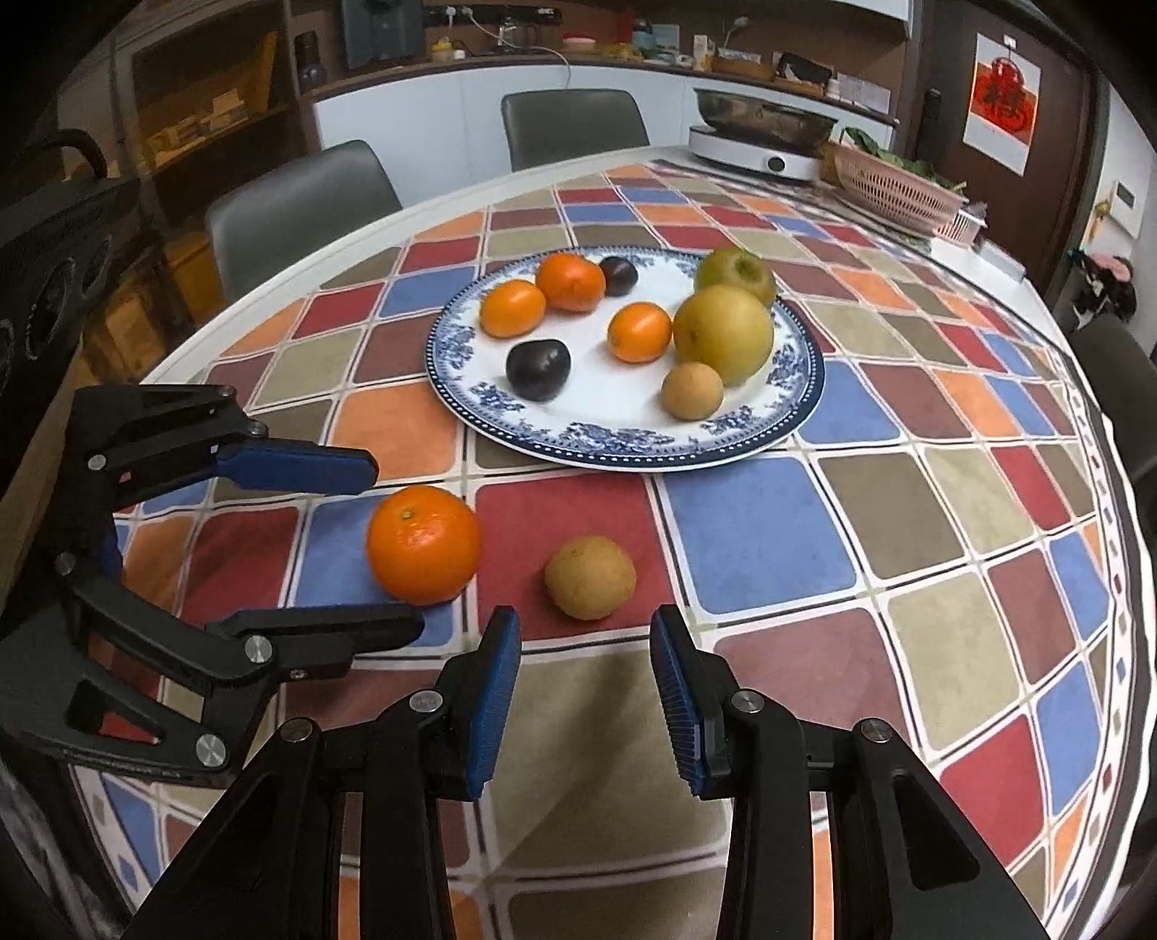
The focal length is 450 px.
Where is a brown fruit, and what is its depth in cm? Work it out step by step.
Position in the image: (590, 577)
Opposite edges: (558, 610), (621, 547)
Apparent span = √((621 - 558)² + (610 - 547)²) = 89 px
Real span ≈ 2.7 cm
Distance from the camera = focal length × real span / apparent span = 450 × 2.7 / 89 = 13.7 cm
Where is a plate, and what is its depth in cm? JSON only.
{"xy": [796, 406], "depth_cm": 18.6}
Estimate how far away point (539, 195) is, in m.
0.430
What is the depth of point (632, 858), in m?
0.097
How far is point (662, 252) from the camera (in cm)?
28.7
